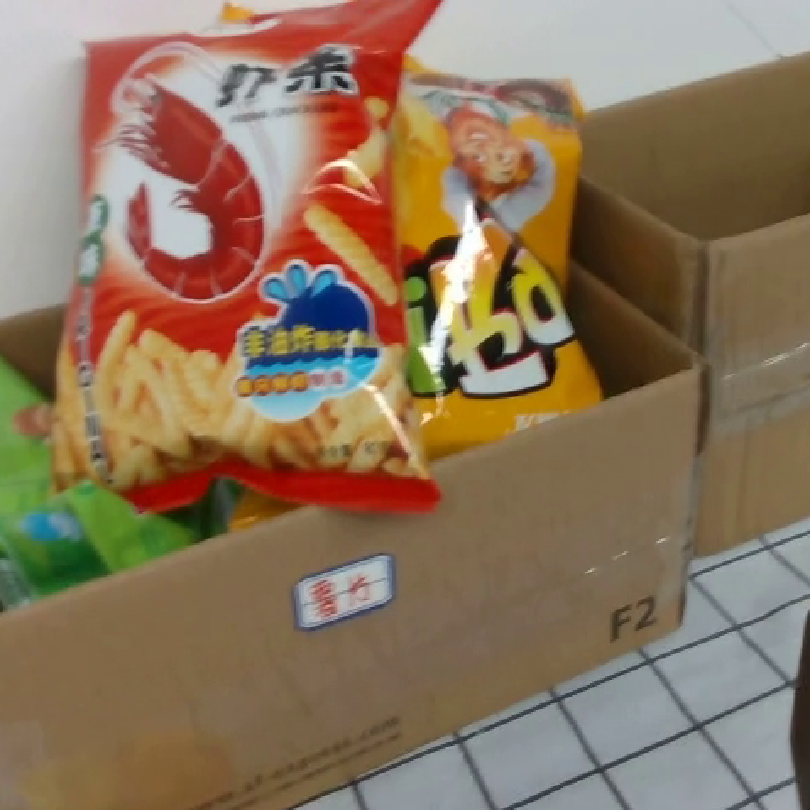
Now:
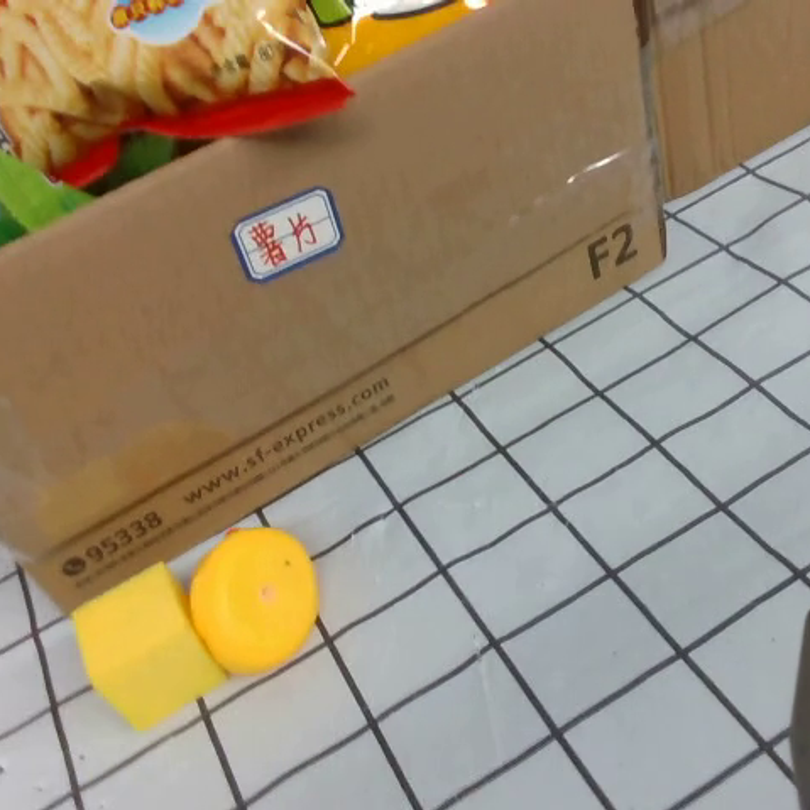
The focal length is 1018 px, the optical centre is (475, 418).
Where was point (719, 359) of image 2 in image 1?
[723, 756]
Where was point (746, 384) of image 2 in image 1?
[748, 794]
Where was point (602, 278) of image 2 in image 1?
[619, 640]
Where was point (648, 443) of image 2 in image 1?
out of view
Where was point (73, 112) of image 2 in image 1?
[175, 453]
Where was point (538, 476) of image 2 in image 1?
out of view
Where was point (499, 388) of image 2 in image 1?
[502, 736]
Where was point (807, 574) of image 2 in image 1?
out of view
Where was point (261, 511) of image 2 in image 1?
out of view
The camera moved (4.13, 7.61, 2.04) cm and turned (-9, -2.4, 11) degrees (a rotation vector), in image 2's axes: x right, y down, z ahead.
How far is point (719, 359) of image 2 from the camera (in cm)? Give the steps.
Same point in image 1: (723, 756)
Lens distortion: small
Corrected for the turn = (723, 756) rotated by (9, 2.4, -11) degrees = (803, 534)
Shift in y = 534 − 359 = 175 px
Pixels from centre = 534 − 418 = 116 px
Depth = (focal length × move down − pixels from centre × move ahead) ÷ shift = (1018 × 7.61 − 116 × 2.04) ÷ 175 = (7746.98 − 236.64) ÷ 175 = 7510.34 ÷ 175 = 42.9 cm
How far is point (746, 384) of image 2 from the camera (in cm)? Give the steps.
Same point in image 1: (748, 794)
Lens distortion: small
Corrected for the turn = (748, 794) rotated by (9, 2.4, -11) degrees = (832, 565)
Shift in y = 565 − 384 = 181 px
Pixels from centre = 565 − 418 = 147 px
Depth = (focal length × move down − pixels from centre × move ahead) ÷ shift = (1018 × 7.61 − 147 × 2.04) ÷ 181 = (7746.98 − 299.88) ÷ 181 = 7447.1 ÷ 181 = 41.1 cm
